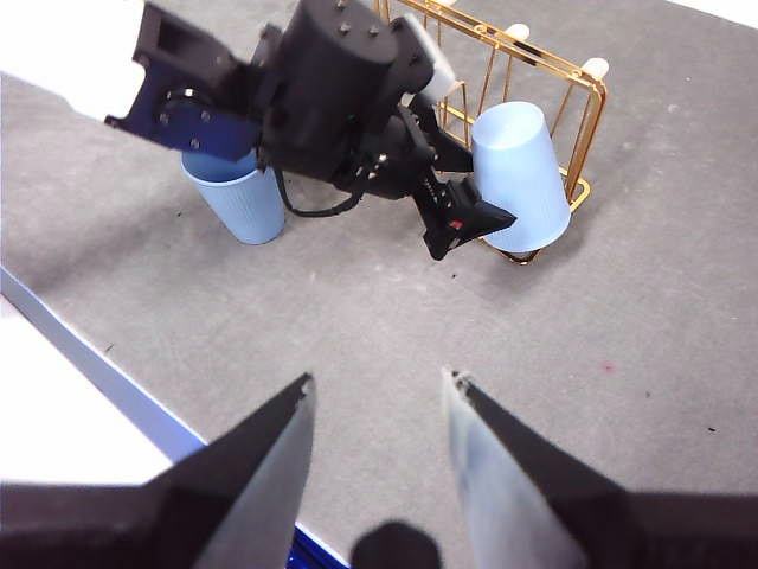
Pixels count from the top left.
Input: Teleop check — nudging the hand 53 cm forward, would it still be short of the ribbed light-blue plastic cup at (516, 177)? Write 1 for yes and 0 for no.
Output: 0
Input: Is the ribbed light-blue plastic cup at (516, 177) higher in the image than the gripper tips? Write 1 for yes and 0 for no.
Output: 1
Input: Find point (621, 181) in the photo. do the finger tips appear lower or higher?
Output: lower
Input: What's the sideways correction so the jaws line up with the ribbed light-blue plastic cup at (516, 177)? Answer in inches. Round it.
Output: right by 4 in
